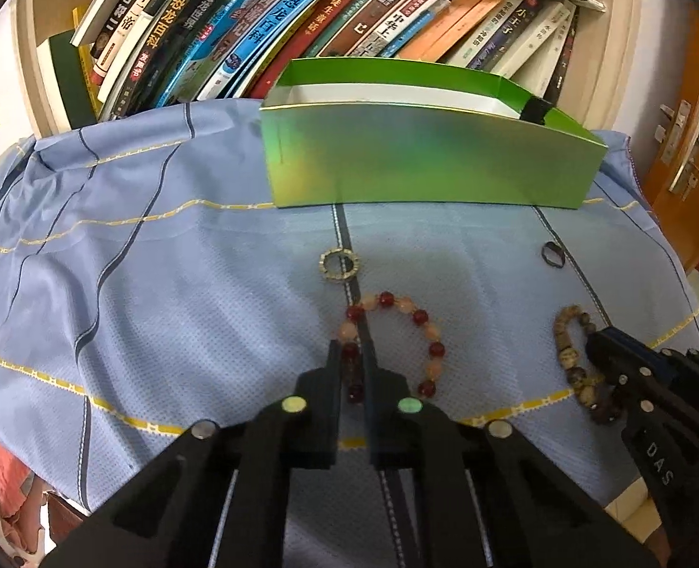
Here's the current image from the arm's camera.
What's the camera depth reading for the surface at x=221, y=281? I need it in centimetres. Format: JSON
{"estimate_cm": 15.4}
Estimate how far from the lens the surface at x=498, y=254 is. I need it in centimetres. Format: JSON
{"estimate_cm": 17.4}
Range to the surface at x=369, y=241? I need it in centimetres. Format: JSON
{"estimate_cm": 17.7}
How far away does the surface at x=311, y=234 sit from the point where this was shot? I need it in centimetres. Format: JSON
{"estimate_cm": 18.0}
depth from camera for the surface at x=361, y=480
I need it in centimetres. Format: JSON
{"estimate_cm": 9.7}
What's the as-the-crow-flies distance from the surface at x=221, y=281 to the surface at x=369, y=241? I need it in centimetres. Format: JSON
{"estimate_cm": 9.1}
